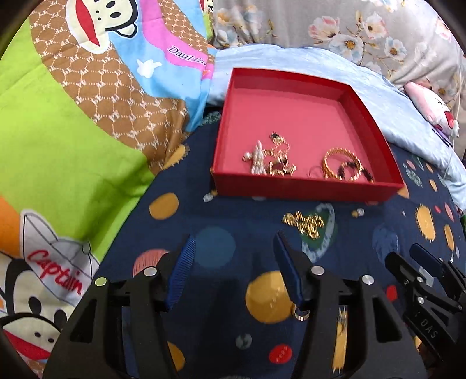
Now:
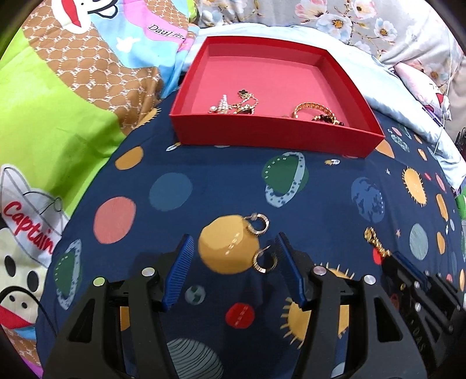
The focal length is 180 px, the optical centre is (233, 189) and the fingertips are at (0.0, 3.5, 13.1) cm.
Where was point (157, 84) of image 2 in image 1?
[184, 119]
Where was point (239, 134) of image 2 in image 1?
[277, 191]
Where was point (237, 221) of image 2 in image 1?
[278, 277]
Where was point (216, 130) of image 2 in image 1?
[255, 186]
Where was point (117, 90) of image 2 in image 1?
[142, 124]
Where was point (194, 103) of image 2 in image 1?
[228, 148]
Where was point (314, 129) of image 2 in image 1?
[344, 186]
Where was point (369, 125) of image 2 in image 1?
[391, 174]
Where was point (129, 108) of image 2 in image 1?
[156, 146]
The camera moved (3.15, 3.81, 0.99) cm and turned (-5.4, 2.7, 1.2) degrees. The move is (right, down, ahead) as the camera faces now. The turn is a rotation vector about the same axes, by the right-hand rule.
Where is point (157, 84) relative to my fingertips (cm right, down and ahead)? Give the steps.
Match in image 1: (184, 119)
Lens distortion: too large to triangulate
Estimated depth: about 24.0 cm
Right of the camera: about -12.5 cm
Down from the camera: about -17.3 cm
Offset = (right, down, depth) - fingertips = (-12.5, -17.3, 24.0) - (0.0, 3.5, 13.1) = (-12.5, -20.8, 10.9) cm
Between the fingers? no
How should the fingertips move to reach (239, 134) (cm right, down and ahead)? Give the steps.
Match in image 1: (277, 191)
Lens distortion: small
With the camera's turn undone = (277, 191) rotated by (5.4, -2.7, -1.2) degrees = (268, 173)
Disparity in y = 173 - 134 = 39 px
Pixels from centre = 173 - 189 = -16 px
Depth = (focal length * move down - pixels from centre * move ahead) / disparity = (180 * 3.81 - (-16) * 0.99) / 39 = (685.8 - (-15.84)) / 39 = 701.64 / 39 = 18.0 cm
Right of the camera = (x - centre x) * depth / focal length = (239 - 233) * 18.0 / 180 = 0.6 cm
Down from the camera = (y - centre y) * depth / focal length = (134 - 189) * 18.0 / 180 = -5.5 cm
Offset = (right, down, depth) - fingertips = (0.6, -5.5, 18.0) - (0.0, 3.5, 13.1) = (0.6, -9.0, 4.9) cm
Between the fingers? no
